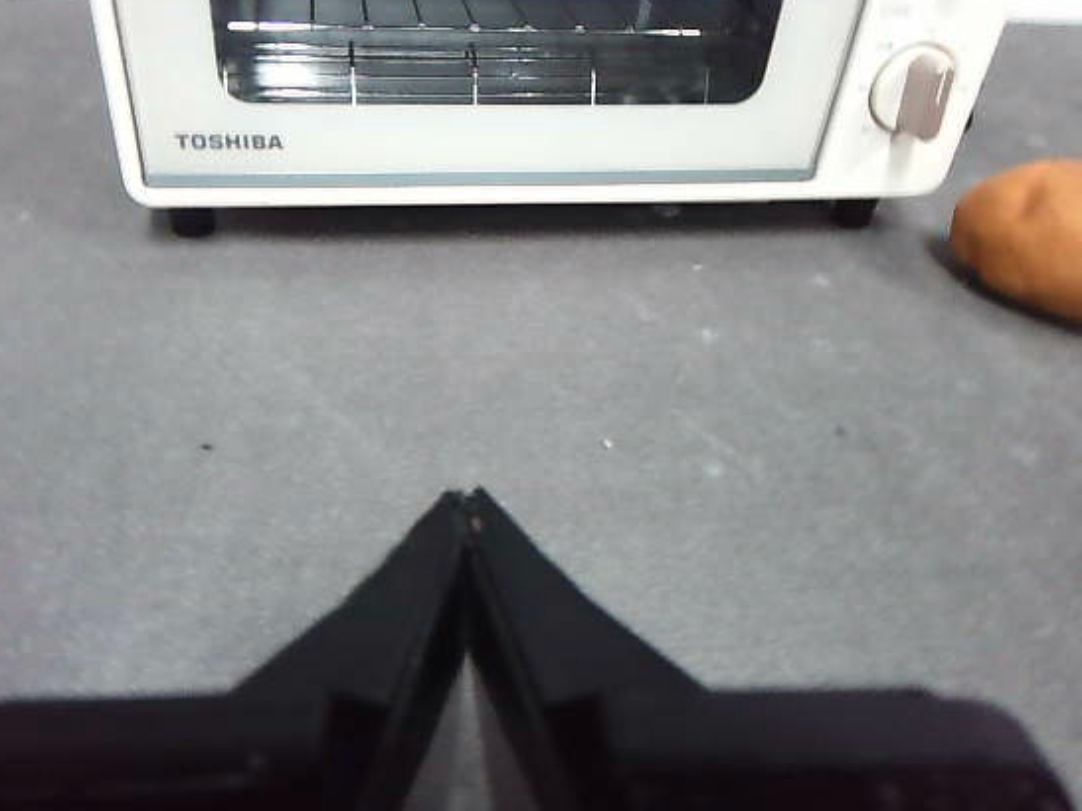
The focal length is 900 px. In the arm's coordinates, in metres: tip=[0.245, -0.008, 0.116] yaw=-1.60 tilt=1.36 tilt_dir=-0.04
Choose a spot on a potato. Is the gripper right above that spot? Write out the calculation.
Potato: at (1027, 238)
Where the gripper would land: below the image
Error right in the image: about 0.235 m
Error up in the image: about 0.247 m
Image right, in the arm's axes = (cos(yaw), sin(yaw)) = (cos(-1.60), sin(-1.60)) = (-0.029, -1.000)
Image up, in the arm's axes = (-sin(yaw), cos(yaw)) = (1.000, -0.029)
Move = error right * image right + error up * image up = 0.235 * (-0.029, -1.000) + 0.247 * (1.000, -0.029) = (0.240, -0.242) m
Goal = tip + move = (0.245, -0.008) + (0.240, -0.242) = (0.485, -0.250) m
Length of the move = sqrt(0.240^2 + (-0.242)^2) = 0.341 m
Lined up (within 0.02 m)? 0.341 >= 0.02, so no
